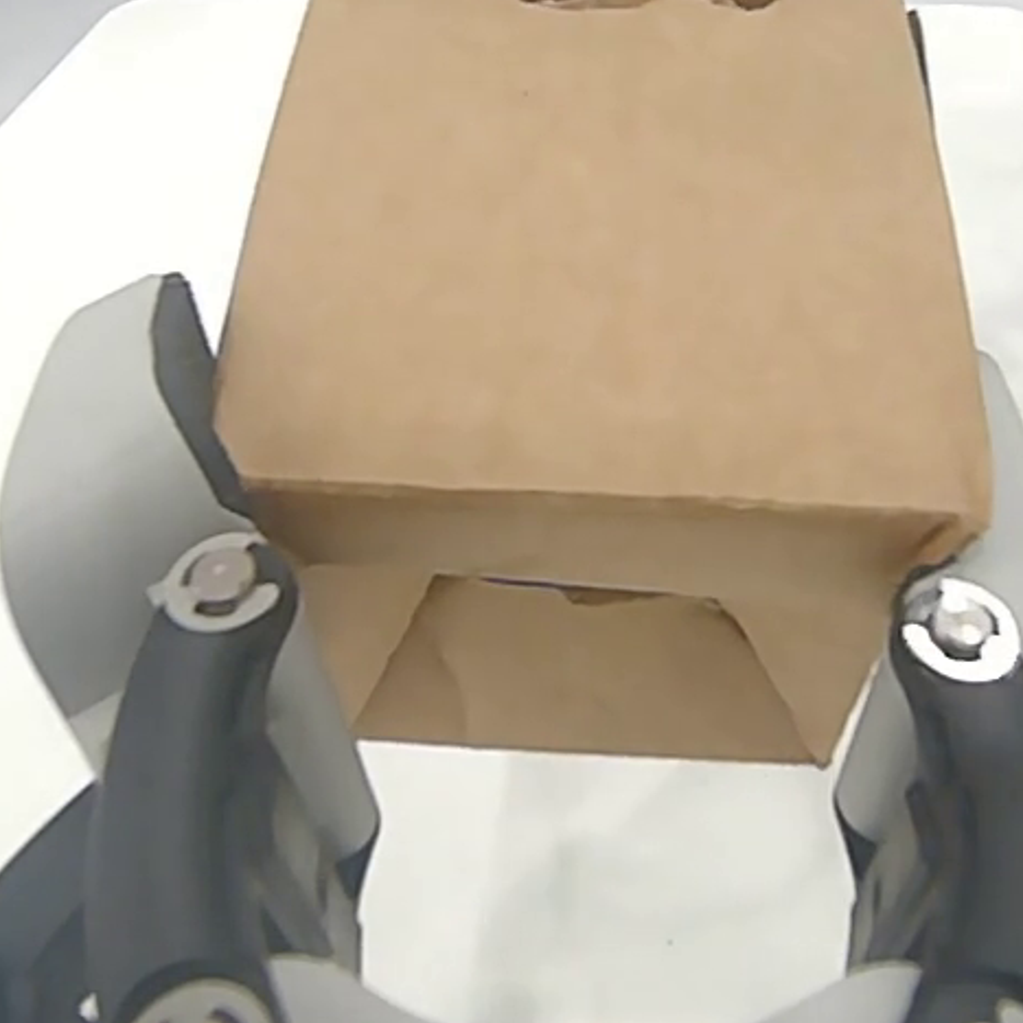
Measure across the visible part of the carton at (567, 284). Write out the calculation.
Actual size: about 7.7 cm
Edge pixels: (239, 270), (963, 303)
Size in the image = sqrt((963 - 239)^2 + (303 - 270)^2) = 725 px
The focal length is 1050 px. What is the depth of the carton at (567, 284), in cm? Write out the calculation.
Depth = focal length * actual size / size in the image = 1050 * 7.7 / 725 = 11.2 cm
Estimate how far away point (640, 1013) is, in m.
0.24
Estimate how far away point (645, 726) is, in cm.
14.7
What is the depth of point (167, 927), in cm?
6.4
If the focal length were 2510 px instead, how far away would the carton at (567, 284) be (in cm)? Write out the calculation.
Depth = focal length * actual size / size in the image = 2510 * 7.7 / 725 = 26.7 cm
